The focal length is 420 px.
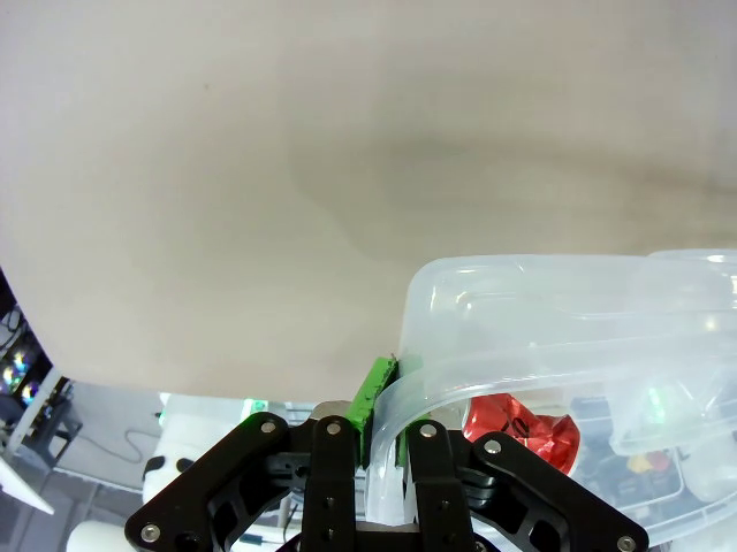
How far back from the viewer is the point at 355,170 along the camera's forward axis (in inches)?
11.67

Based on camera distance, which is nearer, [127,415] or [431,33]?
[431,33]

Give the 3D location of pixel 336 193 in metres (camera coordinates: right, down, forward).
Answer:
(-0.024, -0.066, 0.308)

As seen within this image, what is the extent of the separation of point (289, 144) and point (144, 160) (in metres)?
0.124

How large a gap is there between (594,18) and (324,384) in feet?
1.356

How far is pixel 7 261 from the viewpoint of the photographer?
0.357 meters

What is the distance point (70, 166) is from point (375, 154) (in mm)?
270

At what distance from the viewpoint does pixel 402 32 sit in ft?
0.783

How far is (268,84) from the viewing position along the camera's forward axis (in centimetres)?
26.2

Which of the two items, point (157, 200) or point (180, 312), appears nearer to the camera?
point (157, 200)

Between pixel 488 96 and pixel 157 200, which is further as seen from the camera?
pixel 157 200

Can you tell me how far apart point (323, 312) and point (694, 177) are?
35.9 centimetres

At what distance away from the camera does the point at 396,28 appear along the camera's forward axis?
237 mm

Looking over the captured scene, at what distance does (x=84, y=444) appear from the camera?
7.419 ft

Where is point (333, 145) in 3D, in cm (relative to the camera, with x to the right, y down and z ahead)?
(-2.5, -9.8, 28.7)

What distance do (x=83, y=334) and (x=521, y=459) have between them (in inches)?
19.35

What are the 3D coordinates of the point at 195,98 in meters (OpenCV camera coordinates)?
(-0.126, -0.134, 0.266)

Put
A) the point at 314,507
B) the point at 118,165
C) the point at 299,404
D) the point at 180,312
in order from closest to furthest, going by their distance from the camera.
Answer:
the point at 314,507 < the point at 118,165 < the point at 180,312 < the point at 299,404

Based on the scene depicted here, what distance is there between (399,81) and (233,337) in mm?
281

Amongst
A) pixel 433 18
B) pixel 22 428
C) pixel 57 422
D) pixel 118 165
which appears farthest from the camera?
pixel 57 422

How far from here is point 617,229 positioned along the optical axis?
0.311 m

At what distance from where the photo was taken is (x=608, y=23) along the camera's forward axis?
21.8 cm

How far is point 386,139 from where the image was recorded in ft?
0.926
